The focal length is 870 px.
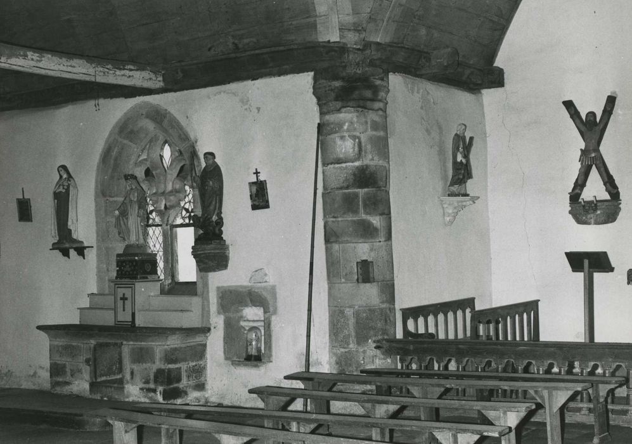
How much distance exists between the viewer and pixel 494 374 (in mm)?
6301

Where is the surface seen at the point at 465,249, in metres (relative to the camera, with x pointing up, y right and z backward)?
(-0.31, 1.67, -9.72)

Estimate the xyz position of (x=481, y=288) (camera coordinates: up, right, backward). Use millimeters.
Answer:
(-764, 1890, -9922)

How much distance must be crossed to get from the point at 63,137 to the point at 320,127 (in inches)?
142

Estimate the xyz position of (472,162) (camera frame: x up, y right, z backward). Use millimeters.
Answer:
(686, 1793, -9945)

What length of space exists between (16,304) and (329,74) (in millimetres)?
5135

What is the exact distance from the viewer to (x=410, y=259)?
8711mm

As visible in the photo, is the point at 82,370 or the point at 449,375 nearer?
the point at 449,375

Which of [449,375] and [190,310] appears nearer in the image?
[449,375]

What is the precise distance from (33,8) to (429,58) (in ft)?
14.5

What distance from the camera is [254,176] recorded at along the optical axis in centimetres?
887

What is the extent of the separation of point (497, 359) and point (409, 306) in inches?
66.2

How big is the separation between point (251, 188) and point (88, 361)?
104 inches

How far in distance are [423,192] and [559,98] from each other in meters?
2.05

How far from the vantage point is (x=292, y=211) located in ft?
28.2

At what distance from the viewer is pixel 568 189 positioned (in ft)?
31.8

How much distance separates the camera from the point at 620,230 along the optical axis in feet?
30.8

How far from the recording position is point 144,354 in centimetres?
892

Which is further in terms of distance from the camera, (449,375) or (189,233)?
(189,233)

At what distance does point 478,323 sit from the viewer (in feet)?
31.0

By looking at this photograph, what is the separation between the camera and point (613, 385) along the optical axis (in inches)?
243
